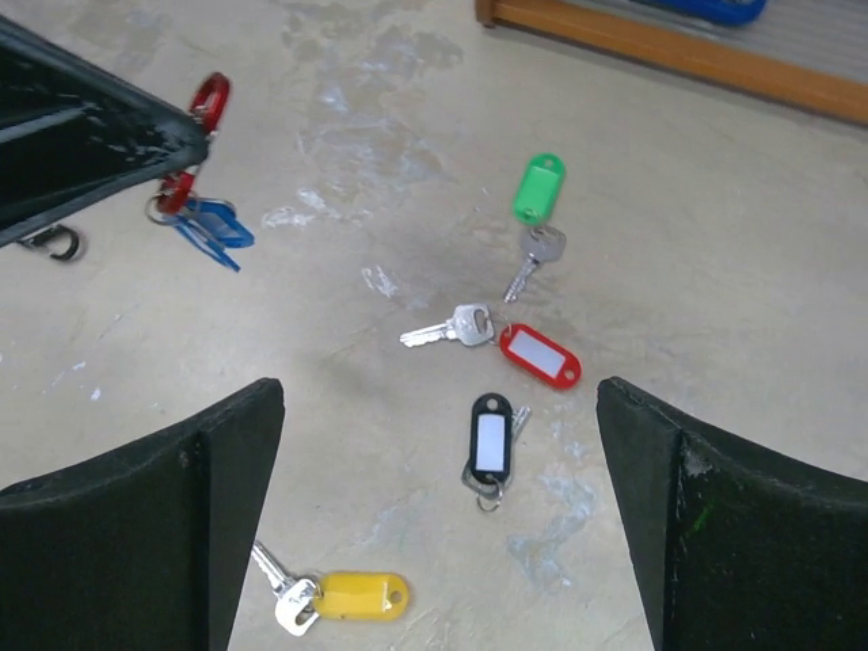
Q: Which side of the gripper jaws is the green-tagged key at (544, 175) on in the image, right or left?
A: right
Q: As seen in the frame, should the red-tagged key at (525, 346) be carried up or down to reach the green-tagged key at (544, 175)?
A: up
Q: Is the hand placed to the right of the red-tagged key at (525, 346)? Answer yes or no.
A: no
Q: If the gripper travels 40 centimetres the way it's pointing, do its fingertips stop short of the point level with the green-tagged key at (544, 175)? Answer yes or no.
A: no
